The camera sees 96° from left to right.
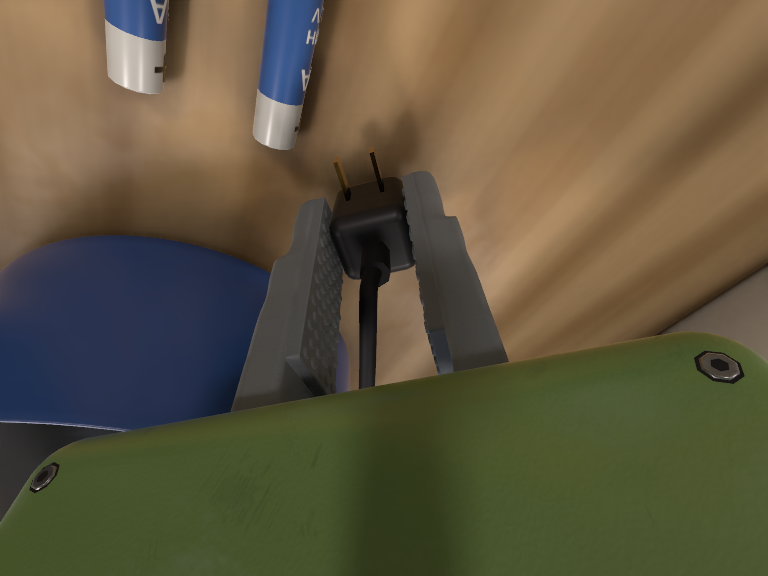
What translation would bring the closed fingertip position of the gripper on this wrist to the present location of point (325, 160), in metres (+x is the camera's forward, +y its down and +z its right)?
(-0.007, -0.011, -0.017)

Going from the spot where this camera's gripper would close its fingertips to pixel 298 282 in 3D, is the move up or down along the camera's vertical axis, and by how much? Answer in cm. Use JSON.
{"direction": "down", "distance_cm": 3.7}

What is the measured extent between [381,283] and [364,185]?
44mm

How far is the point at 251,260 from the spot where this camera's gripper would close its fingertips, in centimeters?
6.8

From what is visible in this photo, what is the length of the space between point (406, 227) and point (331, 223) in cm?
2.5

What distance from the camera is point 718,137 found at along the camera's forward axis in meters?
0.135

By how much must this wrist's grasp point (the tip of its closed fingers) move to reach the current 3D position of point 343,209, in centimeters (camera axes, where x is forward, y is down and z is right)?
(-2.1, 1.1, -0.8)

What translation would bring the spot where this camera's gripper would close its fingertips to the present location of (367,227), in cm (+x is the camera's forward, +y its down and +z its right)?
(-2.7, 1.8, 0.0)

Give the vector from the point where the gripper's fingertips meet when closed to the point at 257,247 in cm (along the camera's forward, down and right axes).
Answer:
(2.0, 1.9, -5.3)

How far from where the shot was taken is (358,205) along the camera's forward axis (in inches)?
4.69

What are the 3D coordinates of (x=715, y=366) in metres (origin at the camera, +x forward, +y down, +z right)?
(0.040, 0.009, 0.038)

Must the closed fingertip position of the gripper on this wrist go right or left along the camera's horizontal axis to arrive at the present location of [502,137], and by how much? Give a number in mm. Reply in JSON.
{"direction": "right", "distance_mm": 50}

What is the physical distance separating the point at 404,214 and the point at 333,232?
0.95 inches

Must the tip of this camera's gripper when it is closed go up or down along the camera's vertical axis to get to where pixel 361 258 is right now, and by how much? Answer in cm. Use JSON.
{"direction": "down", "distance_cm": 2.9}

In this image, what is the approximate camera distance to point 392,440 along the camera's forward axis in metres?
0.044

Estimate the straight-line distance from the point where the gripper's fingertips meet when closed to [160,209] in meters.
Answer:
0.088

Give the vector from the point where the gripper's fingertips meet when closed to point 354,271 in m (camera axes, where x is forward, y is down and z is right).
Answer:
(-0.017, 0.032, -0.005)

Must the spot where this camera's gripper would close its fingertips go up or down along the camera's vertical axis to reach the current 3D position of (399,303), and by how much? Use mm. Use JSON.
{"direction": "down", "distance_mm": 47}

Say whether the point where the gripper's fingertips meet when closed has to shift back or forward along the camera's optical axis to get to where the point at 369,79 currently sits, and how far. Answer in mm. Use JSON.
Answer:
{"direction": "back", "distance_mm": 25}

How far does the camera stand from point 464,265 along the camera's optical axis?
8.1 cm
